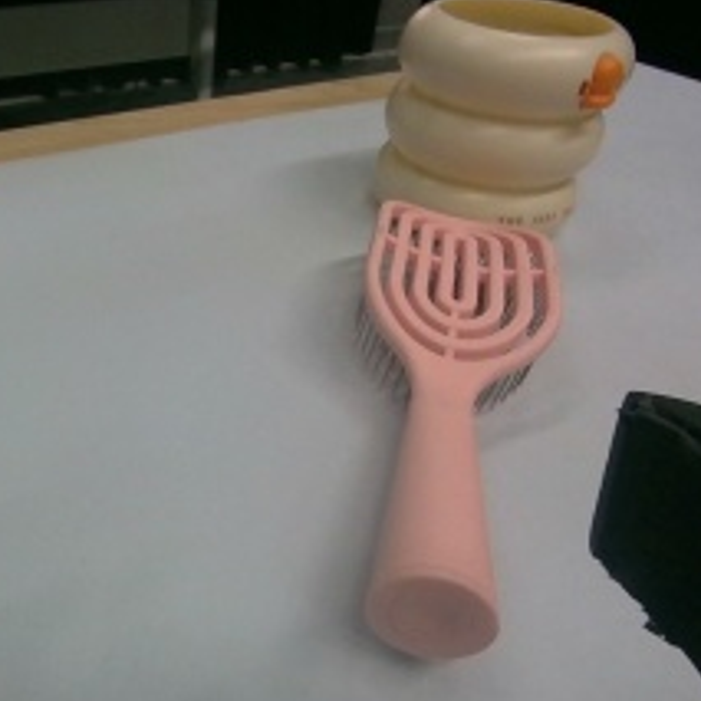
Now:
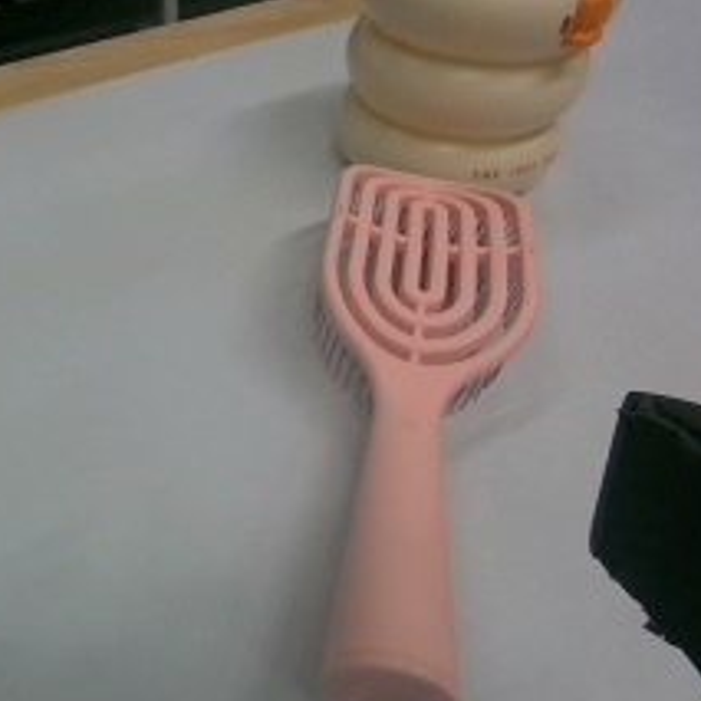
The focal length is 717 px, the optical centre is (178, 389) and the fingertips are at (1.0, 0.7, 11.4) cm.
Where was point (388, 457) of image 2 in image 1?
[427, 428]
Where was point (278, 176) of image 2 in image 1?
[314, 220]
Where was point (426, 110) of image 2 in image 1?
[458, 160]
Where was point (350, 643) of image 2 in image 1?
[399, 562]
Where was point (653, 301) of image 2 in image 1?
[663, 336]
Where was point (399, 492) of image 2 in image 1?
[439, 452]
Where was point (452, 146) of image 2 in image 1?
[480, 194]
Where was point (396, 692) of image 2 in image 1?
[442, 611]
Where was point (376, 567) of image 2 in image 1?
[421, 505]
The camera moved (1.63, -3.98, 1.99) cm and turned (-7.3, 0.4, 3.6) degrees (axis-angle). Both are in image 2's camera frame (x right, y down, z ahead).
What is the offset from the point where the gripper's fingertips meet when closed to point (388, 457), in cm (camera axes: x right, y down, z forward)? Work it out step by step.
Same point in image 1: (427, 428)
Lens distortion: small
Without the rotation = (427, 428) rotated by (7.3, -0.4, -3.6) degrees = (421, 321)
Parallax in y = 321 - 457 = -136 px
Pixels from centre = 321 - 389 = -68 px
Depth = (focal length × move down - pixels from centre × move ahead) / parallax = (717 × (-3.98) - (-68) × 1.99) / (-136) = (-2853.66 - (-135.32)) / (-136) = -2718.34 / (-136) = 20.0 cm
Right of the camera = (x - centre x) × depth / focal length = (388 - 178) × 20.0 / 717 = 5.9 cm
Down from the camera = (y - centre y) × depth / focal length = (457 - 389) × 20.0 / 717 = 1.9 cm
Offset = (right, down, depth) - fingertips = (5.9, 1.9, 20.0) - (1.0, 0.7, 11.4) = (4.9, 1.2, 8.6) cm
Would closing now pinch that exact spot? no
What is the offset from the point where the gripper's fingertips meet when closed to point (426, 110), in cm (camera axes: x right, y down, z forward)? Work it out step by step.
Same point in image 1: (458, 160)
Lens distortion: small
Without the rotation = (458, 160) rotated by (7.3, -0.4, -3.6) degrees = (448, 37)
Parallax in y = 37 - 110 = -73 px
Pixels from centre = 37 - 389 = -352 px
Depth = (focal length × move down - pixels from centre × move ahead) / parallax = (717 × (-3.98) - (-352) × 1.99) / (-73) = (-2853.66 - (-700.48)) / (-73) = -2153.18 / (-73) = 29.5 cm
Right of the camera ≈ 10.3 cm
Down from the camera ≈ -11.6 cm
Offset = (right, down, depth) - fingertips = (10.3, -11.6, 29.5) - (1.0, 0.7, 11.4) = (9.3, -12.3, 18.1) cm
Would closing now pinch that exact spot? no
